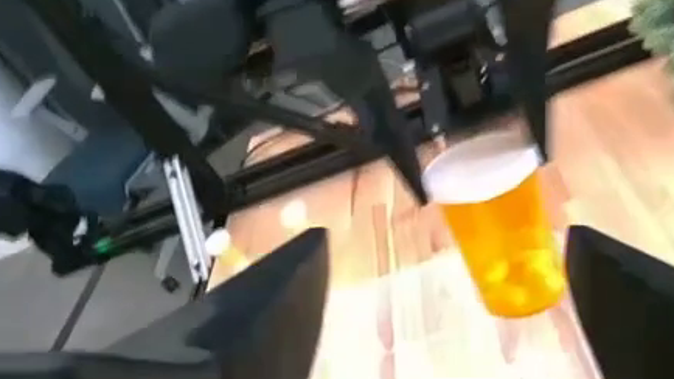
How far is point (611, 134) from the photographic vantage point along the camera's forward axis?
0.474 m

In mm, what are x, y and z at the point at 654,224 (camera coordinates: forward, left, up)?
(384, -261, -30)

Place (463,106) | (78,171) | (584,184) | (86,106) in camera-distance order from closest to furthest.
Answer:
(584,184)
(463,106)
(78,171)
(86,106)

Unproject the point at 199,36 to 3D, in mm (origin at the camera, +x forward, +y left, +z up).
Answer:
(191, 50, 57)

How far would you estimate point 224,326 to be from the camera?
6.7 cm

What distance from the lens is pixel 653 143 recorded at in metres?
0.440

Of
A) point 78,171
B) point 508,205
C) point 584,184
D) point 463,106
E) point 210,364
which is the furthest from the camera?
point 78,171

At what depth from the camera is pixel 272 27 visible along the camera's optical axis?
177 mm

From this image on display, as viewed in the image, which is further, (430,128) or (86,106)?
(86,106)

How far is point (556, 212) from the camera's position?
0.443m

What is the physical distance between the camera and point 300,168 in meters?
0.676

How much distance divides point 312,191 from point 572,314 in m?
0.361

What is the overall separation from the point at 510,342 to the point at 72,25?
516mm

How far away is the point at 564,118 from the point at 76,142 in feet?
7.143

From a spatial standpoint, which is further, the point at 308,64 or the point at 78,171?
the point at 78,171

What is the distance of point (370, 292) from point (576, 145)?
0.256m

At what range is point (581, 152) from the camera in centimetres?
47.7

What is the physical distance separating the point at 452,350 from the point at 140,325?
1.873m

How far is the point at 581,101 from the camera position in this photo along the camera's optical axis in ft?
1.742

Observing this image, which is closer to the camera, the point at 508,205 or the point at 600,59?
the point at 508,205

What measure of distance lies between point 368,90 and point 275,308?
120 millimetres

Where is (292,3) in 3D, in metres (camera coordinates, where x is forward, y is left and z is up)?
(0.169, 0.014, 0.063)

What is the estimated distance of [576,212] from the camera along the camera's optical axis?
0.430m
